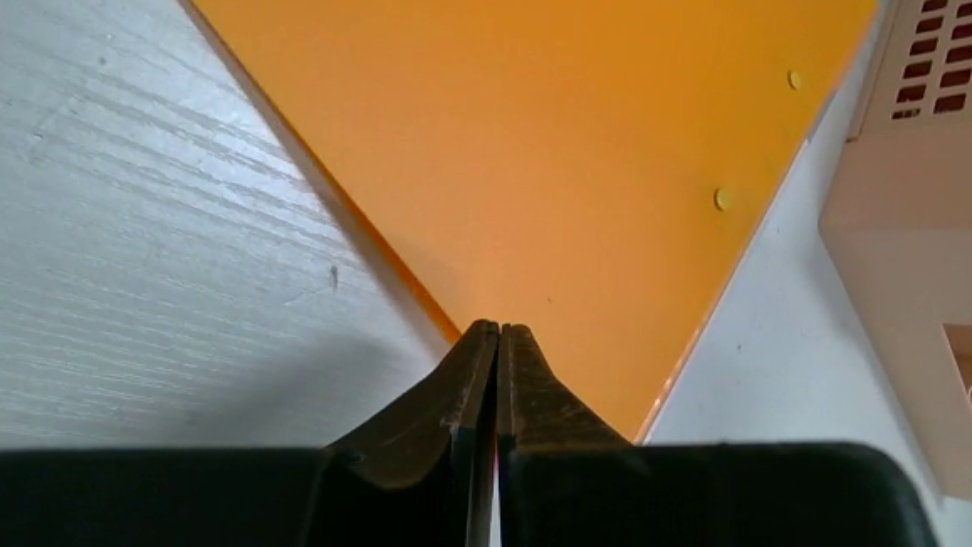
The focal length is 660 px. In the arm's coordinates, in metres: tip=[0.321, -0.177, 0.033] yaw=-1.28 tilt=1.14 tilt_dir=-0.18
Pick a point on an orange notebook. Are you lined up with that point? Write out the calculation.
Orange notebook: pixel (529, 52)
Going straight down, the gripper lands at: (430, 330)
Offset right in the picture ≈ 0.028 m
Offset up in the picture ≈ 0.077 m
Picture right, in the arm's axes = (cos(yaw), sin(yaw)) = (cos(-1.28), sin(-1.28)) = (0.287, -0.958)
Picture up, in the arm's axes = (-sin(yaw), cos(yaw)) = (0.958, 0.287)
Move = offset right * picture right + offset up * picture up = 0.028 * (0.287, -0.958) + 0.077 * (0.958, 0.287) = (0.082, -0.005) m
Goal = tip + move = (0.321, -0.177) + (0.082, -0.005) = (0.403, -0.182) m
Distance to move = sqrt(0.082^2 + (-0.005)^2) = 0.082 m
Lined up (within 0.02 m)? 0.082 >= 0.02, so no
